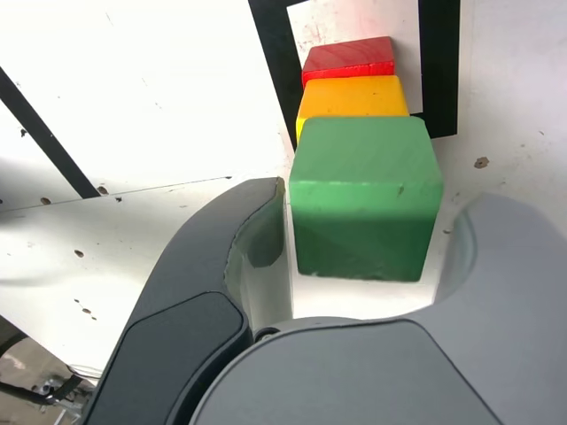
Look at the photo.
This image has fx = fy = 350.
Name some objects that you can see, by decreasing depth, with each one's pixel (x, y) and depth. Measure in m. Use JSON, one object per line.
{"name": "red block", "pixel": [375, 56], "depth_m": 0.152}
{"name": "yellow block", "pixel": [364, 96], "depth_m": 0.134}

